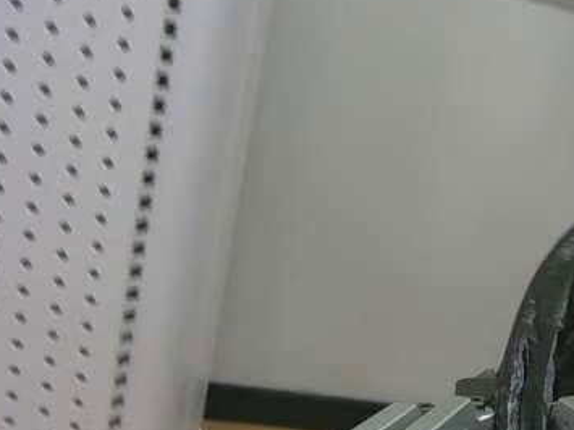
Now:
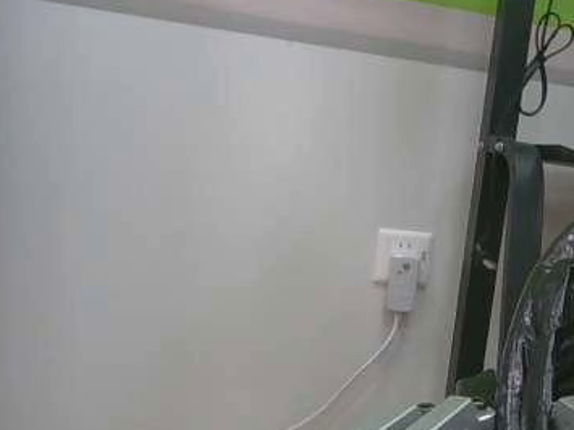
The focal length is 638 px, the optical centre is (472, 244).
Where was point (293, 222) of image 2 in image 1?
[511, 184]
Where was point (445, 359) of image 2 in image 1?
out of view
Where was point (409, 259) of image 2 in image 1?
out of view
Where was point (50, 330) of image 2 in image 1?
[275, 266]
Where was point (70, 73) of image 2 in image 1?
[328, 15]
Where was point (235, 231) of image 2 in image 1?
[456, 188]
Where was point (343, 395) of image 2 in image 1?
hidden
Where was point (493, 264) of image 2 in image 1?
out of view
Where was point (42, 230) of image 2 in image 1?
[281, 168]
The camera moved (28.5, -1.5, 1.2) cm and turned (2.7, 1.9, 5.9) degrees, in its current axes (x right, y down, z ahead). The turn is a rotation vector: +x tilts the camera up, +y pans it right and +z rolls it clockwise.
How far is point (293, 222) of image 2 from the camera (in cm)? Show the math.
Same point in image 1: (511, 184)
Lens distortion: small
Without the rotation = (511, 184) rotated by (-2.7, -1.9, -5.9) degrees = (485, 212)
Disparity in x = 485 − 293 = 192 px
Pixels from centre = 485 − 472 = 13 px
Depth = (focal length × move right − pixels from centre × move ahead) ÷ disparity = (638 × 28.5 − 13 × 1.2) ÷ 192 = (18183 − 15.6) ÷ 192 = 18167.4 ÷ 192 = 94.6 cm
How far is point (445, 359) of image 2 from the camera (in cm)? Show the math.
Same point in image 1: out of view, so can't triangulate
Estimated depth ≈ 104.0 cm
